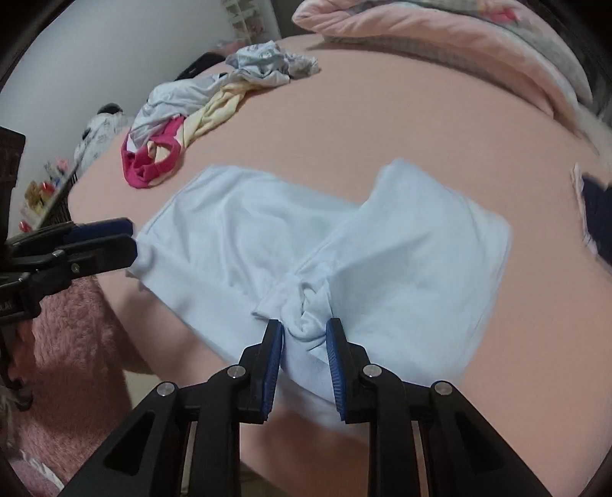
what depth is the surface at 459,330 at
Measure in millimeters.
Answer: 113
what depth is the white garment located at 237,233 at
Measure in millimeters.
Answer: 169
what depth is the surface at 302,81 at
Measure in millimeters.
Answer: 380
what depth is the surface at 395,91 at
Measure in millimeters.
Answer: 292
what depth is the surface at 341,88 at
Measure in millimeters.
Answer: 323
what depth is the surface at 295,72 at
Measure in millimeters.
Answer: 386
